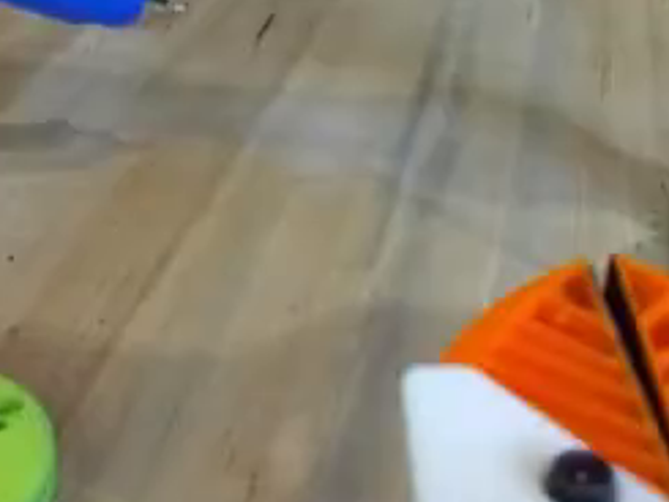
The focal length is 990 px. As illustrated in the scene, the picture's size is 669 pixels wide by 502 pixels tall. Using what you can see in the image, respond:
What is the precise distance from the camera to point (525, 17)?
70.9cm

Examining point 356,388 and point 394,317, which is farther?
point 394,317

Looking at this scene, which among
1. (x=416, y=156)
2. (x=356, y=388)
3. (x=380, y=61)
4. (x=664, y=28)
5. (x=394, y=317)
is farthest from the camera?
(x=664, y=28)

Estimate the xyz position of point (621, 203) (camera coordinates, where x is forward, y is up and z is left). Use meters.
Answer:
(0.522, 0.025, -0.152)

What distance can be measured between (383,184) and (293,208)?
0.175 ft

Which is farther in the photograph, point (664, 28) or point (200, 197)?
point (664, 28)

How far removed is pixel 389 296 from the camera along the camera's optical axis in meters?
0.447

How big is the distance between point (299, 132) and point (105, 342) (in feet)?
0.641

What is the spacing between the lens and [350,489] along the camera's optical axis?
0.357 meters

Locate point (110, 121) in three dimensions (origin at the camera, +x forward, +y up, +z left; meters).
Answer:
(0.551, 0.072, 0.123)

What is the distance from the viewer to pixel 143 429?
1.225 feet

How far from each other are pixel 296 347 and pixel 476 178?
16.9cm

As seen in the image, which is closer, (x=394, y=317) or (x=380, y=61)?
(x=394, y=317)

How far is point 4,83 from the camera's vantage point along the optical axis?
0.577 meters

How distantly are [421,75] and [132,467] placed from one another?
1.151 feet

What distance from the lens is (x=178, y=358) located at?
1.331 ft

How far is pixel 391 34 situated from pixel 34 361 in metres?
0.369

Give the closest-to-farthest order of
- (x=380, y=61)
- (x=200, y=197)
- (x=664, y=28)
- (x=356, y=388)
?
(x=356, y=388) < (x=200, y=197) < (x=380, y=61) < (x=664, y=28)

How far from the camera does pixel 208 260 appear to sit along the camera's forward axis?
0.458 m

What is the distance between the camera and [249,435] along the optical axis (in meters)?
0.376

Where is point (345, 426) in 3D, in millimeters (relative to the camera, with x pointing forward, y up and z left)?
(382, -67, -4)

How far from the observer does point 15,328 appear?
41.2 centimetres
